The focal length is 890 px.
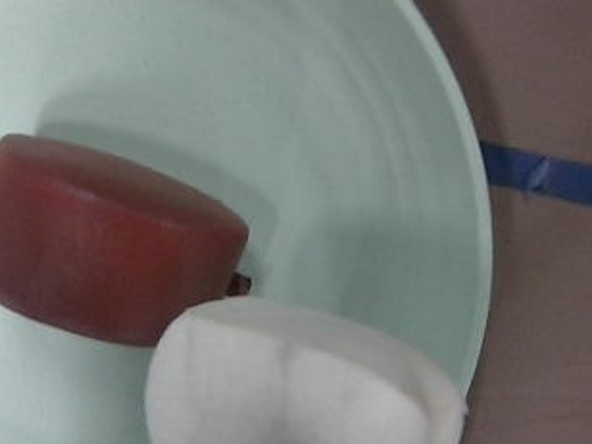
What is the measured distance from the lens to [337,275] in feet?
0.811

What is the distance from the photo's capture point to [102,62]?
241mm

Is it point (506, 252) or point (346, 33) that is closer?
point (346, 33)

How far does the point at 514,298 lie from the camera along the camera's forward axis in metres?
0.254

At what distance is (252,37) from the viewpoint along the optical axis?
0.759 ft

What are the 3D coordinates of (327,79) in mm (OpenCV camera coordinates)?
(8, -37, 229)

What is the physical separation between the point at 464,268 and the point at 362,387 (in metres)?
0.076

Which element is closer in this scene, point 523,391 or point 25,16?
point 25,16

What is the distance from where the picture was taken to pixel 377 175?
0.232 meters

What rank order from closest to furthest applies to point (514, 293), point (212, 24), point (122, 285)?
point (122, 285) → point (212, 24) → point (514, 293)

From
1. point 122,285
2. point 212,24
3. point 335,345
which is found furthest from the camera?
point 212,24

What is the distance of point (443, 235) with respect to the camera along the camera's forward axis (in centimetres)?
22.5

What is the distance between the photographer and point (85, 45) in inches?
9.41

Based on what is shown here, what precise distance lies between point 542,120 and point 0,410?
0.176 metres

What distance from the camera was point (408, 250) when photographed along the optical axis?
23.3cm

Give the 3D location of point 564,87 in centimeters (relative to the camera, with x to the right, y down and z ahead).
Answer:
(7.3, -3.7, 24.3)

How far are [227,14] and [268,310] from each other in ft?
0.295

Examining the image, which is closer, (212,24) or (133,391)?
(212,24)

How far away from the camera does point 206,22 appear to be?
0.232 metres

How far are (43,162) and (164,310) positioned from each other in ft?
0.149

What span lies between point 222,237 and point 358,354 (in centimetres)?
6.7

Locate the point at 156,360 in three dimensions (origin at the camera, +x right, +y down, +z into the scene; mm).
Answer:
(-28, 28, 179)

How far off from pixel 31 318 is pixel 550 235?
0.463 ft
